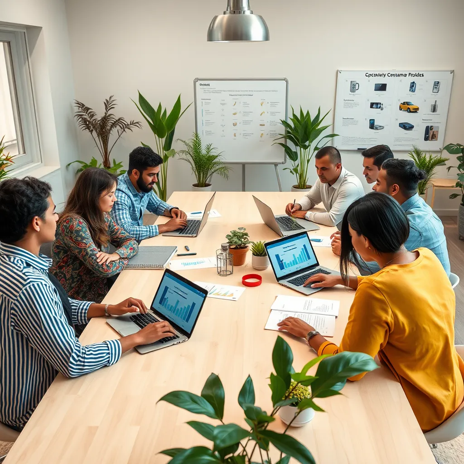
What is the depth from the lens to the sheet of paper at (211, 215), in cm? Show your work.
Edge pixels: (187, 218), (220, 213)
Physical span parallel to the image plane ≈ 25.6 cm
Span in the image = √((220 − 187)² + (218 − 213)²) = 33 px
Focal length ≈ 470 px
Distance = focal length × physical span ÷ span in the image = 470 × 25.6 ÷ 33 = 364.6 cm
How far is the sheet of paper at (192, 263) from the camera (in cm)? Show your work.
Edge pixels: (168, 265), (216, 261)
Physical span parallel to the image plane ≈ 27.7 cm
Span in the image = √((216 − 168)² + (265 − 261)²) = 48 px
Distance = focal length × physical span ÷ span in the image = 470 × 27.7 ÷ 48 = 271.2 cm
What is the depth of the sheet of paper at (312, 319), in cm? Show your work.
Edge pixels: (267, 319), (334, 327)
Physical span parallel to the image plane ≈ 29.2 cm
Span in the image = √((334 − 267)² + (327 − 319)²) = 67 px
Distance = focal length × physical span ÷ span in the image = 470 × 29.2 ÷ 67 = 204.8 cm
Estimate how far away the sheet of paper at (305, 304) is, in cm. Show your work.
Edge pixels: (273, 302), (339, 308)
Physical span parallel to the image plane ≈ 30.4 cm
Span in the image = √((339 − 273)² + (308 − 302)²) = 66 px
Distance = focal length × physical span ÷ span in the image = 470 × 30.4 ÷ 66 = 216.5 cm
